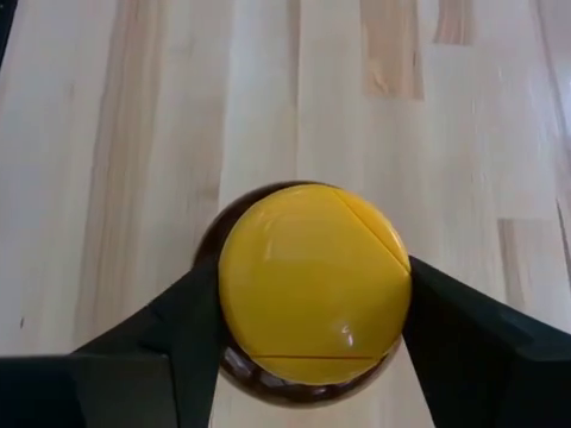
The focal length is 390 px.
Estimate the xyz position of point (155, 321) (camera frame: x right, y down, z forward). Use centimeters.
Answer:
(-2.3, 1.9, 6.8)

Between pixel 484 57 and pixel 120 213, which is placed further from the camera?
pixel 484 57

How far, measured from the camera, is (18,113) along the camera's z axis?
0.229 m

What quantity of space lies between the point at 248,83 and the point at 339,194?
0.180 m

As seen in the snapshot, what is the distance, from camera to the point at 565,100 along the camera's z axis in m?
0.276

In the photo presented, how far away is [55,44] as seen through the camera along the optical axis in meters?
0.243

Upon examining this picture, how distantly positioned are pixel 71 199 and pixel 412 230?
200 mm

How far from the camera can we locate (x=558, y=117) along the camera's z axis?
0.893ft

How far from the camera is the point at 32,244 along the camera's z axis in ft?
0.690

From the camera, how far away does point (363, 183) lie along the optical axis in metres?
0.242

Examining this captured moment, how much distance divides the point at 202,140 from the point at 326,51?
107 millimetres

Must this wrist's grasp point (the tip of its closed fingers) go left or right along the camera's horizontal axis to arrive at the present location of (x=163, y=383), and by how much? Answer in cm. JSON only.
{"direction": "left", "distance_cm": 2.9}

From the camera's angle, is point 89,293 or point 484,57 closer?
point 89,293

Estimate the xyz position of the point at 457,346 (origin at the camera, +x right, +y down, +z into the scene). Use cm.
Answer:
(3.4, 2.6, 7.6)

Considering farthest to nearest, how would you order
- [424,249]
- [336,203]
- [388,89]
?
[388,89] > [424,249] > [336,203]

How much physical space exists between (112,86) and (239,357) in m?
0.207

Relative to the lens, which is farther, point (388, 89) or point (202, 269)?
point (388, 89)

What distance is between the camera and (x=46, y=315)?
0.202 m

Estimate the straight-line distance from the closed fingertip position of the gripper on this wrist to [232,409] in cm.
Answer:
13.0

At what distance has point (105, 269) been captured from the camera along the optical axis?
0.212 m

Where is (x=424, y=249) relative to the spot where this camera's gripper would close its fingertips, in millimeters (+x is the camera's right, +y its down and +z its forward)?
(73, 3, 126)

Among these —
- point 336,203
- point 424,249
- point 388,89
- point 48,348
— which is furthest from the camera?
point 388,89

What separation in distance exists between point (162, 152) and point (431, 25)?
0.212m

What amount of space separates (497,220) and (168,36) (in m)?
0.245

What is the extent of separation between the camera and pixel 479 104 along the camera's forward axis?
0.268 metres

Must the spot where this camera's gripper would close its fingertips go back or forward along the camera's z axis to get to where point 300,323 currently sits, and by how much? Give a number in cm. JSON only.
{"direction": "back", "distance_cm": 2.2}

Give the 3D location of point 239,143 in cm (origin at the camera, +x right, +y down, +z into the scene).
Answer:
(-2.8, -4.4, 24.0)
